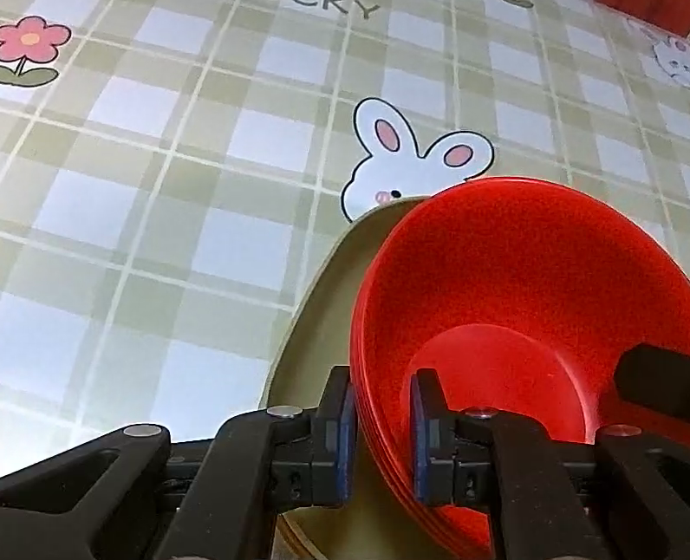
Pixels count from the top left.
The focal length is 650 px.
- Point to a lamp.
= Not in view.
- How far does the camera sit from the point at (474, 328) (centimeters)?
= 20.7
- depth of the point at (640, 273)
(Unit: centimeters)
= 19.4
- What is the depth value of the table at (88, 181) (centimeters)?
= 23.6
